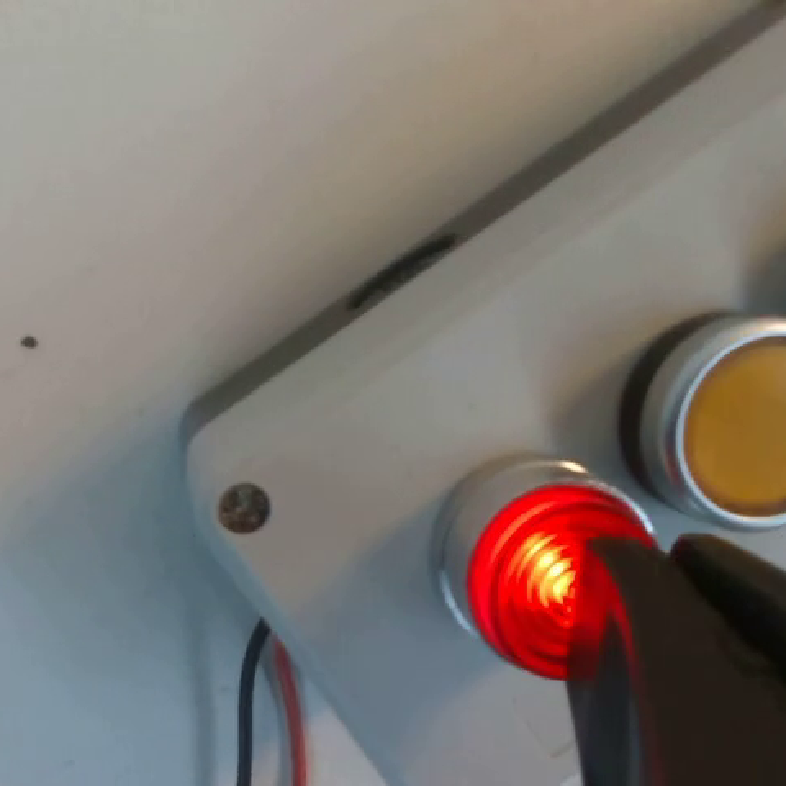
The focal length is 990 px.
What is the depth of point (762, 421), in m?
0.127
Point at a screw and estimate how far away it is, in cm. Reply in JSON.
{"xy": [243, 503], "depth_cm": 13.2}
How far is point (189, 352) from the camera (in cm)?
19.7
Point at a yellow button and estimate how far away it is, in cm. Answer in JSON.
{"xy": [749, 408], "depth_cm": 12.7}
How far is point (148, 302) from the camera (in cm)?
19.5
